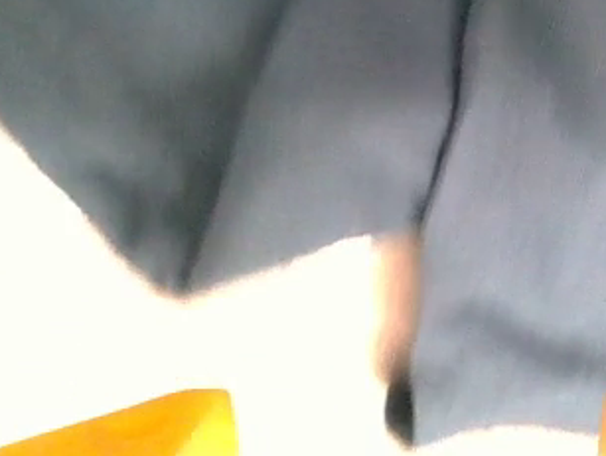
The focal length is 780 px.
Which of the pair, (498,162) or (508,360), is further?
(508,360)

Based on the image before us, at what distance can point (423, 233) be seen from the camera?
5.40 inches

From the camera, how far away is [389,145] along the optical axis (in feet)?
0.418

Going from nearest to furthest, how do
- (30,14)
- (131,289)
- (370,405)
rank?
(30,14), (131,289), (370,405)

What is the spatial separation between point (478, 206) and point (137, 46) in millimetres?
63

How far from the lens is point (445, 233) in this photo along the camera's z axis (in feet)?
0.450

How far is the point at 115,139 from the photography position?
0.128m

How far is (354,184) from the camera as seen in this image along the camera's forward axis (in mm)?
131

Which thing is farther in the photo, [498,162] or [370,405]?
[370,405]

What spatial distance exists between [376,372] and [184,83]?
0.071m

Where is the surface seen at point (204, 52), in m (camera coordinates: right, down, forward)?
(-0.015, -0.028, 0.123)

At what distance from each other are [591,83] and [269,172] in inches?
2.20

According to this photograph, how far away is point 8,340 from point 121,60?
0.056 meters

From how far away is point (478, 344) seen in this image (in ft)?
0.503

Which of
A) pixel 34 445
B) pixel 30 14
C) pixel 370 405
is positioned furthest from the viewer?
pixel 370 405

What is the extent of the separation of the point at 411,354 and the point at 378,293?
0.017 m

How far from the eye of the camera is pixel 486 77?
12.3 cm

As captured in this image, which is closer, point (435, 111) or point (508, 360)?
point (435, 111)

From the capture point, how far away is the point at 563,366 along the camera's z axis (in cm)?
16.0

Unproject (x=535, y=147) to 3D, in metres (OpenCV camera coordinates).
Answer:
(0.040, -0.014, 0.129)

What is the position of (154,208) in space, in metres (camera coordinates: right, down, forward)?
(-0.025, -0.004, 0.135)

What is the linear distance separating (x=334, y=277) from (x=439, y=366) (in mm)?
31

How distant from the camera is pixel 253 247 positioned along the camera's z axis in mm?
137
